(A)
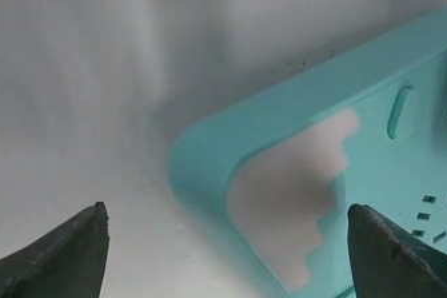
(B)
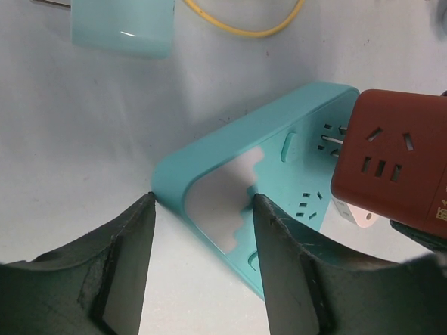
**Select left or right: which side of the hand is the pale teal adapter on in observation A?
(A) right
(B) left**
A

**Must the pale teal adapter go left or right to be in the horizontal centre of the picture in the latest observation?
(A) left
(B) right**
B

